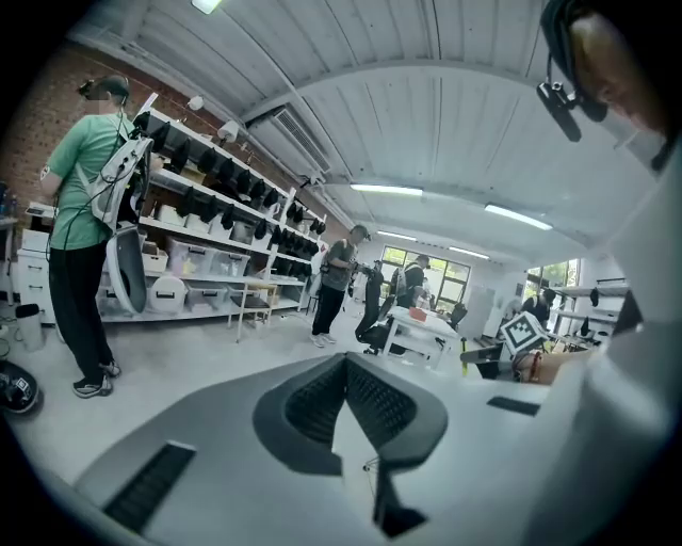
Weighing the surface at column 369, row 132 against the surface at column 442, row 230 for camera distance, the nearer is the surface at column 369, row 132.
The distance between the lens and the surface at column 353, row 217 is 15.9 feet.
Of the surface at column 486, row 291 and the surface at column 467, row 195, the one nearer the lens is the surface at column 467, row 195.
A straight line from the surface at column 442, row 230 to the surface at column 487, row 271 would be 8.2 feet long.
